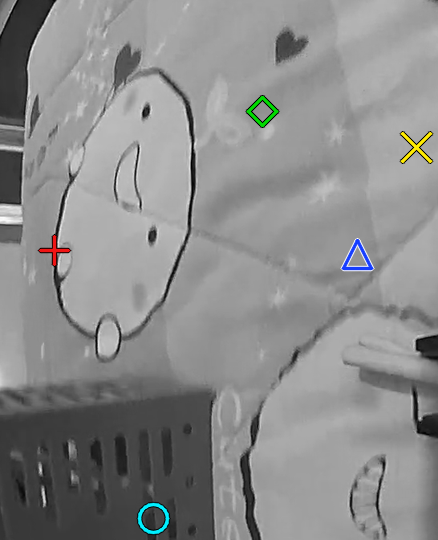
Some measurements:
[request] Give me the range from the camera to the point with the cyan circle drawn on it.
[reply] Approx. 180 millimeters.
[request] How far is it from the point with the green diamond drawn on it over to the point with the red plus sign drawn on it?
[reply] Approx. 188 millimeters.
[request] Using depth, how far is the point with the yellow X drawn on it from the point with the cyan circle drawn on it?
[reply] Approx. 166 millimeters.
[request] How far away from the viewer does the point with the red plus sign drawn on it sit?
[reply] Approx. 316 millimeters.
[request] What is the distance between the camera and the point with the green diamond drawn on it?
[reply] Approx. 179 millimeters.
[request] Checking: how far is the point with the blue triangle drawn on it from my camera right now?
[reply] Approx. 147 millimeters.
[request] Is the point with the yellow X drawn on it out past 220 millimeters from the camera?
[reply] No.
